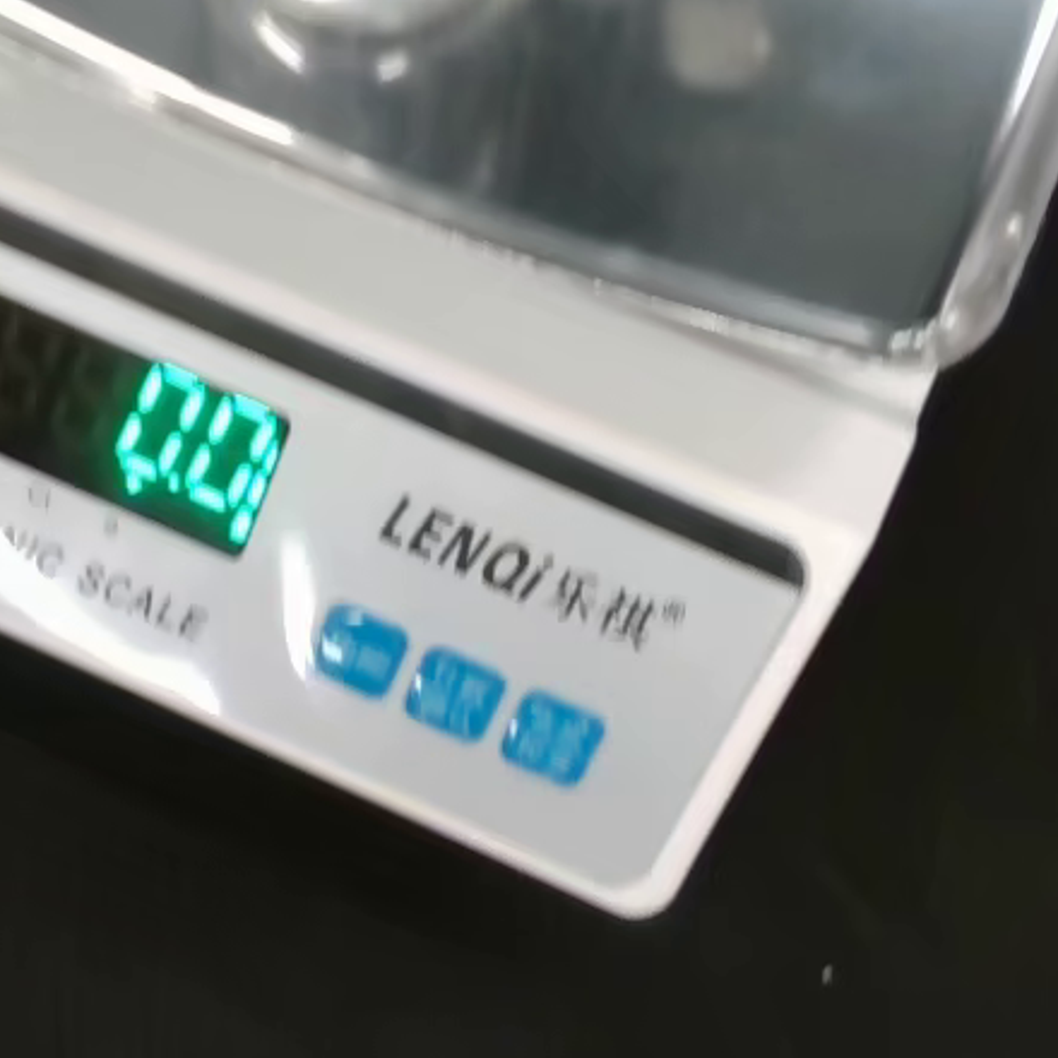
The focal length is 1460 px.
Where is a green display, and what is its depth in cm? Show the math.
Location: (111, 421)
Edge pixels: (9, 455), (66, 325)
Size in the image = sqrt((66 - 9)^2 + (455 - 325)^2) = 142 px
Real size ≈ 2.3 cm
Depth = focal length * real size / size in the image = 1460 * 2.3 / 142 = 23.6 cm
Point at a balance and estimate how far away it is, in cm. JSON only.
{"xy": [388, 333], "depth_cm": 21.3}
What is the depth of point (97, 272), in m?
0.22
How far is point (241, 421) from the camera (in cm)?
22.0
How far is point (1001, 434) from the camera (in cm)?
26.6
